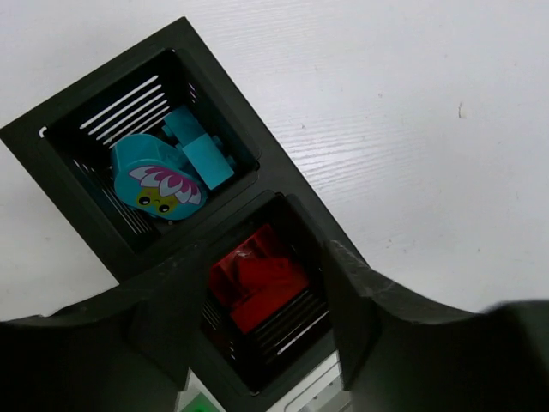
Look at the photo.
Query: What distance separates point (379, 303) from the camera?
Result: 3.0 inches
Query: What distance separates point (533, 17) from the camera?
Result: 14.4 inches
Query: What distance separates point (527, 107) from the camera?
Result: 14.2 inches
Query: What distance separates point (407, 30) from the camera?
Result: 13.3 inches
